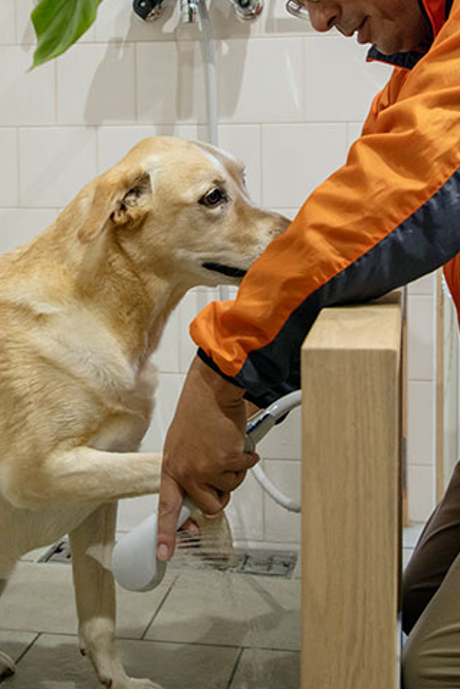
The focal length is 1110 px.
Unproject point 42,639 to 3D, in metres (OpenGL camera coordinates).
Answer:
(-0.37, -0.58, -2.23)

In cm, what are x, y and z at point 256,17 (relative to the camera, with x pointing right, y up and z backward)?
(7, 78, -259)

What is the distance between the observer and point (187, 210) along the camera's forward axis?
1834mm

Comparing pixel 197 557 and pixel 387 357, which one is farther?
pixel 197 557

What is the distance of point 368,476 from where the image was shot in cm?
109

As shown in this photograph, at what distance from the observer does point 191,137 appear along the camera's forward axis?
8.81 feet

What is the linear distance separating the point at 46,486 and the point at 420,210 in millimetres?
815

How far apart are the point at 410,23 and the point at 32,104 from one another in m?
1.27

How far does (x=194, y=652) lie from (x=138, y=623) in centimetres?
18

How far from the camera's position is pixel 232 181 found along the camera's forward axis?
191cm

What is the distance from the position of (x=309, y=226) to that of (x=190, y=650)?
120 cm

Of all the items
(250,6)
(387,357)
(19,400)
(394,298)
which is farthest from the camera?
(250,6)

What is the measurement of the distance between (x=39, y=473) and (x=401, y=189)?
812mm

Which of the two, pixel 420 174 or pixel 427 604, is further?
pixel 427 604

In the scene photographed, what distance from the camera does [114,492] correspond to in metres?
1.75

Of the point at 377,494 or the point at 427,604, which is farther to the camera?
the point at 427,604

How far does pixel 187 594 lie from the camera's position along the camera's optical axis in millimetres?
2461

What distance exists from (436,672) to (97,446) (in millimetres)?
627

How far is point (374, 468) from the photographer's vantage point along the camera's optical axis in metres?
1.09

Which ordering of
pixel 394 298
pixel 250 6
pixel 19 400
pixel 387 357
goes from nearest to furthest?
pixel 387 357 → pixel 394 298 → pixel 19 400 → pixel 250 6

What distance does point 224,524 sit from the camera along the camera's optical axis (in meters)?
2.20

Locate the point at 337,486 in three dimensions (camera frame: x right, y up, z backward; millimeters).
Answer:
(101, -135, -1096)

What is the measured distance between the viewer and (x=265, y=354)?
4.22 ft
